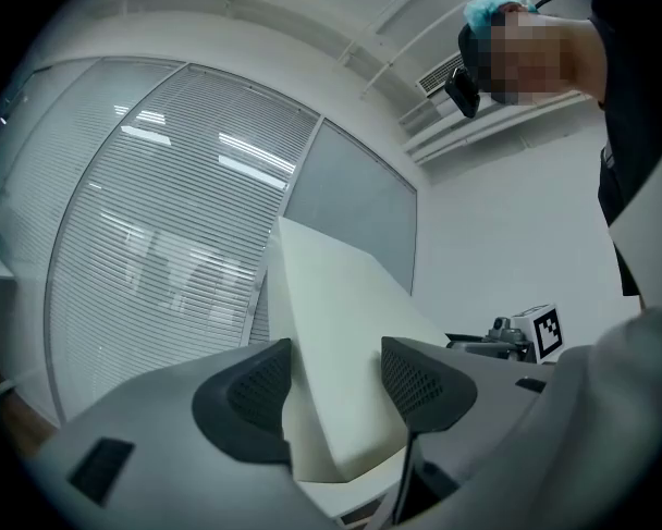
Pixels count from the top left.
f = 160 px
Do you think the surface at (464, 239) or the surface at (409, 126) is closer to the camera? The surface at (464, 239), by the look of it.
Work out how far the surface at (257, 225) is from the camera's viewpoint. It's about 0.722 m away.
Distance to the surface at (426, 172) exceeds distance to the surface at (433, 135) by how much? Something like 0.420 m.
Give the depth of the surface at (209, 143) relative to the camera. About 0.609 m from the camera.
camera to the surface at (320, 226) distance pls 0.898 m.
